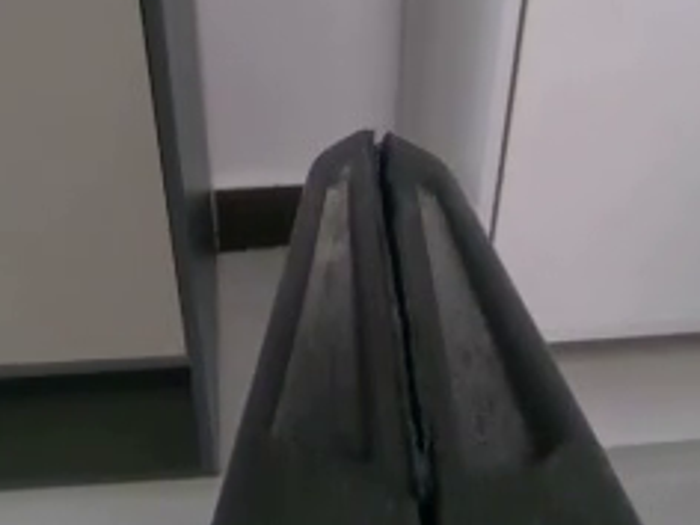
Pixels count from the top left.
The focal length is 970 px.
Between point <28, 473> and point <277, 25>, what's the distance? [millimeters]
363
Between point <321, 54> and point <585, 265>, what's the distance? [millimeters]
279
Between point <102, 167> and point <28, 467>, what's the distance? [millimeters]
269
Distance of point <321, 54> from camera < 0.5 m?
no
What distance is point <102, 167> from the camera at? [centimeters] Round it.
49
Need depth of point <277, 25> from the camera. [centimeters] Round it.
71
